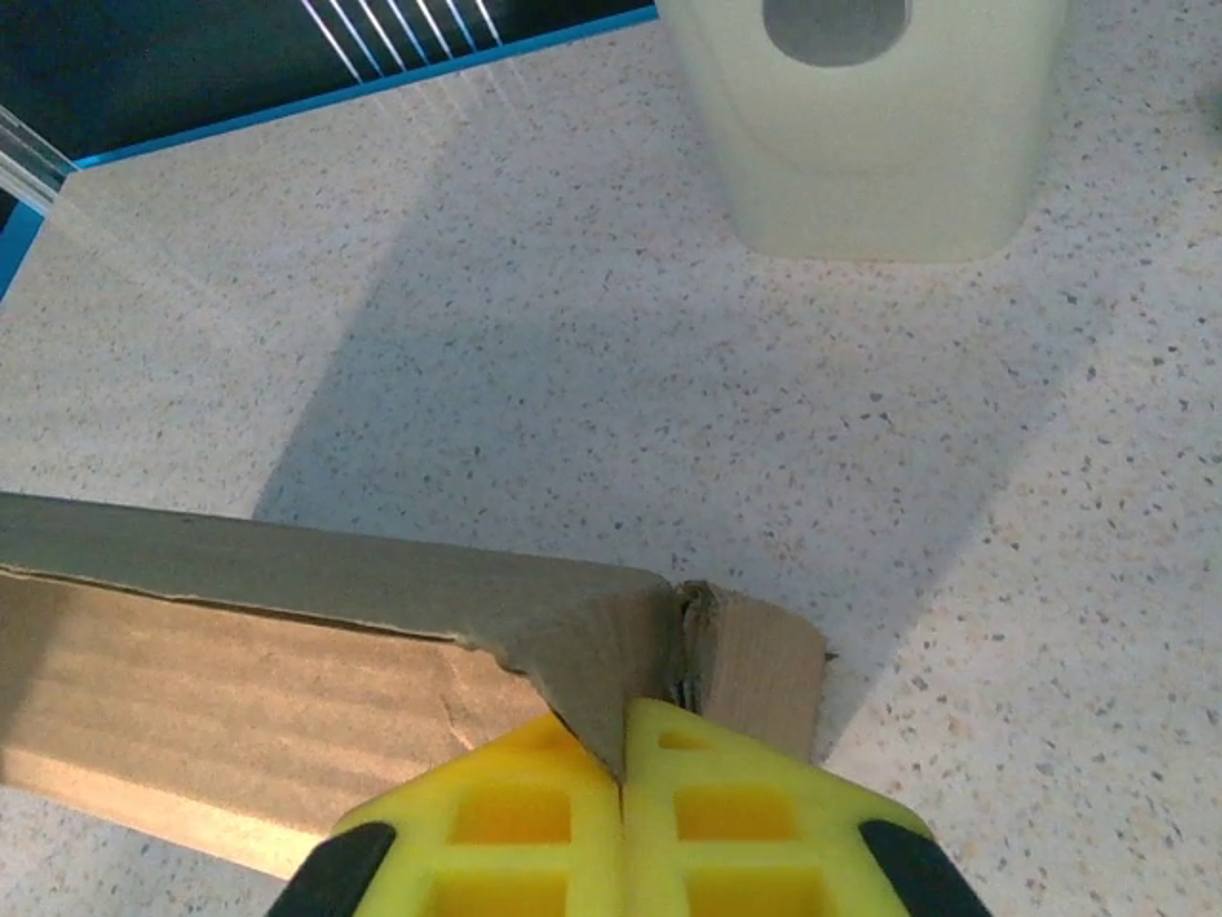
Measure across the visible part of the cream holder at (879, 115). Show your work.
True size: about 11.3 cm
Opposite edges: (705, 130), (1047, 130)
Apparent size = 1047 - 705 = 342 px
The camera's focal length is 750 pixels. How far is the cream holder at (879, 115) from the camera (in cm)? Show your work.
Depth = focal length * true size / apparent size = 750 * 11.3 / 342 = 24.8 cm
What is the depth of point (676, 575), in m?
0.28
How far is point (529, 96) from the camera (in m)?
0.43
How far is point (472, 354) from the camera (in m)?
0.36
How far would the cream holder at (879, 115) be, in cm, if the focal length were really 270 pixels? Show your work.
Depth = focal length * true size / apparent size = 270 * 11.3 / 342 = 8.9 cm
